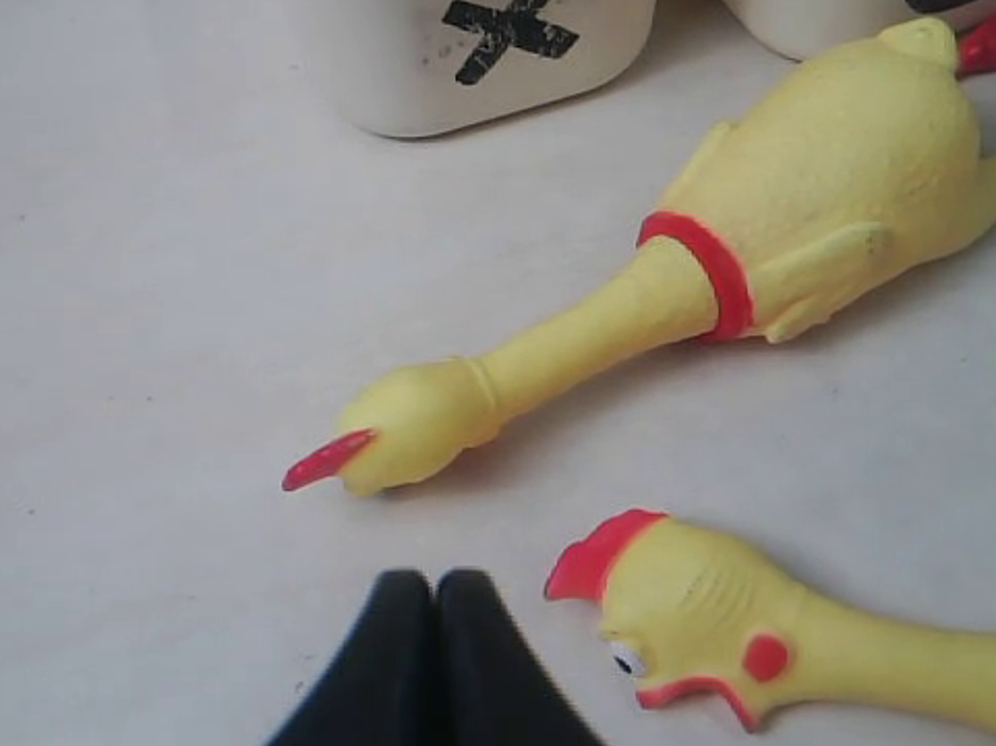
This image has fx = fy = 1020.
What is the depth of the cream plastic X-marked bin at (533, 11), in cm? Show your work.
Actual span ≈ 15.4 cm
Opposite edges: (299, 27), (649, 27)
Span in pixels = 649 − 299 = 350 px
Distance = focal length × actual span / span in pixels = 1020 × 15.4 / 350 = 44.9 cm
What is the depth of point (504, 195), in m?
0.44
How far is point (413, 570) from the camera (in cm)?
35.6
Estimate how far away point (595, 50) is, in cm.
44.3
